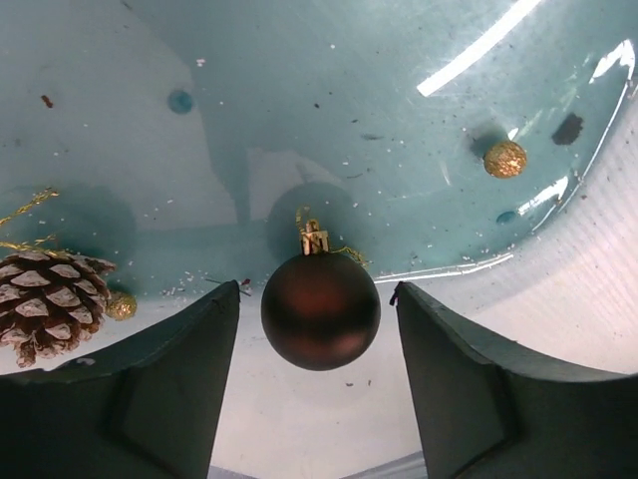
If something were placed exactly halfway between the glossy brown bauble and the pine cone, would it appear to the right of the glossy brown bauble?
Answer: No
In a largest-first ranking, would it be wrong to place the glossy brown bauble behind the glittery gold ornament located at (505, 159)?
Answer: Yes
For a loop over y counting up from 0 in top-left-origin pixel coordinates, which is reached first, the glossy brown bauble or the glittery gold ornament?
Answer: The glittery gold ornament
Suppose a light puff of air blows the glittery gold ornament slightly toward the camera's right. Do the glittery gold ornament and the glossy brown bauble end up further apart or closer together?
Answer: Further apart
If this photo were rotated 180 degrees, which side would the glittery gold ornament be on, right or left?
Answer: Left
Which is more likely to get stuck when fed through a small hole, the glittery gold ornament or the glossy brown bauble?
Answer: The glossy brown bauble
